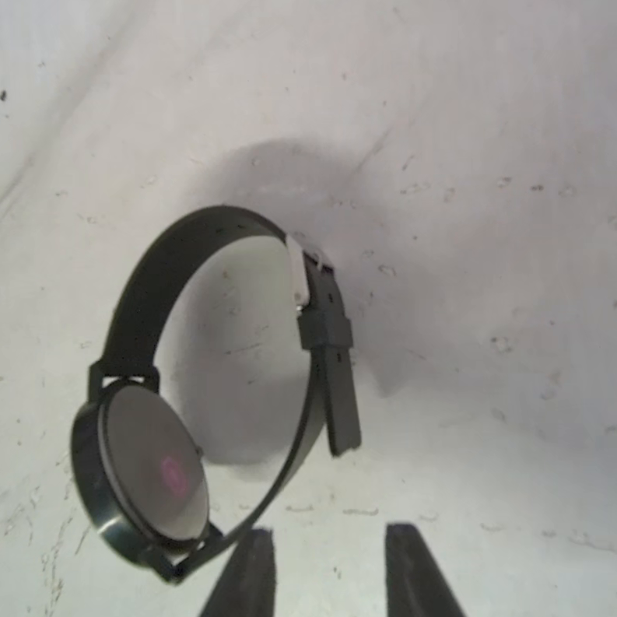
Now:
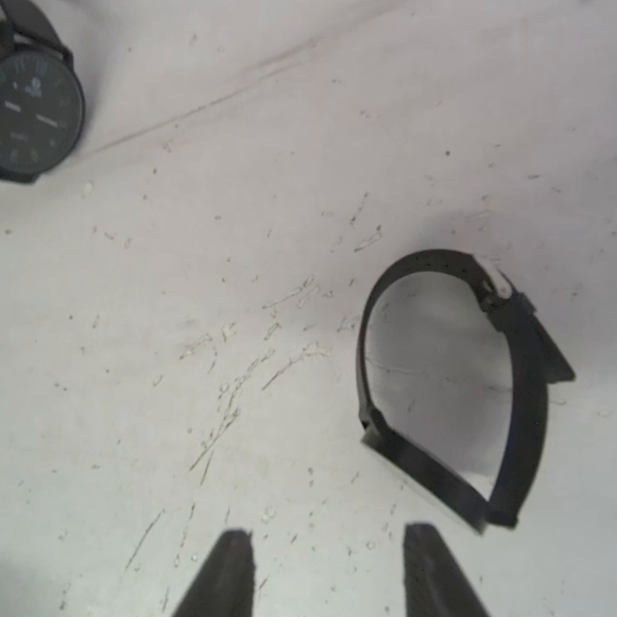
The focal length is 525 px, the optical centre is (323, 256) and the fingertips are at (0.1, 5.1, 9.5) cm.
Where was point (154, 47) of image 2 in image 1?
out of view
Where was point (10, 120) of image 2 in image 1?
out of view
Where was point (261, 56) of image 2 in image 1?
out of view
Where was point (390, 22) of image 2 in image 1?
[89, 105]
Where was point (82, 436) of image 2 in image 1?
out of view
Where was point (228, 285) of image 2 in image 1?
[24, 448]
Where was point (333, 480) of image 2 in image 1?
out of view
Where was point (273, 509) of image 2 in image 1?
out of view
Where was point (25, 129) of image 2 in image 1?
out of view
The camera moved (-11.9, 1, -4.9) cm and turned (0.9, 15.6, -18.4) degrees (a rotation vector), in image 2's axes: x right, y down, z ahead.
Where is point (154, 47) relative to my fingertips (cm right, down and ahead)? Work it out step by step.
In image 1: out of view, so can't triangulate
Depth ≈ 19.4 cm
Right of the camera ≈ -6.2 cm
Down from the camera ≈ -7.2 cm
From the fingertips = (right, down, depth) - fingertips = (-6.2, -7.2, 19.4) - (0.1, 5.1, 9.5) = (-6.3, -12.3, 9.9) cm
Would closing now pinch that exact spot? no
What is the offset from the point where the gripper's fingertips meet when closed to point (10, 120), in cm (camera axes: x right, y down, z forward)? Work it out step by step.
In image 1: out of view, so can't triangulate
Depth ≈ 16.6 cm
Right of the camera ≈ -9.9 cm
Down from the camera ≈ -4.0 cm
From the fingertips = (right, down, depth) - fingertips = (-9.9, -4.0, 16.6) - (0.1, 5.1, 9.5) = (-10.0, -9.1, 7.1) cm
Would closing now pinch that exact spot? no
